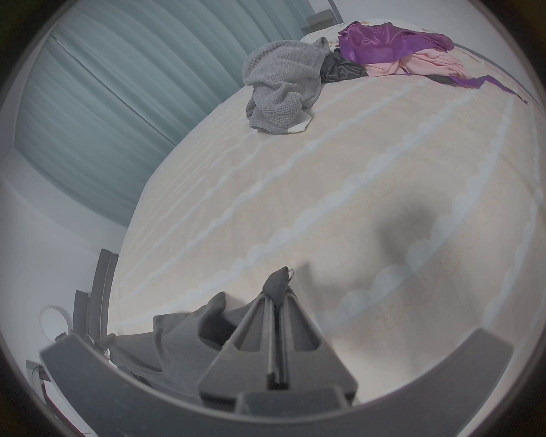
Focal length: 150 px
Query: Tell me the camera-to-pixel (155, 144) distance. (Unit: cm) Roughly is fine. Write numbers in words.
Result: one hundred eight centimetres
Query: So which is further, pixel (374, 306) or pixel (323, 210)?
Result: pixel (323, 210)
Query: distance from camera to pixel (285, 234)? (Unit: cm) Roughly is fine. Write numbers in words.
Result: thirteen centimetres
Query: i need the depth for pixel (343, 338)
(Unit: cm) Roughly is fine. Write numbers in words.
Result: eight centimetres
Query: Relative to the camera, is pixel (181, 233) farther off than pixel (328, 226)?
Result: yes
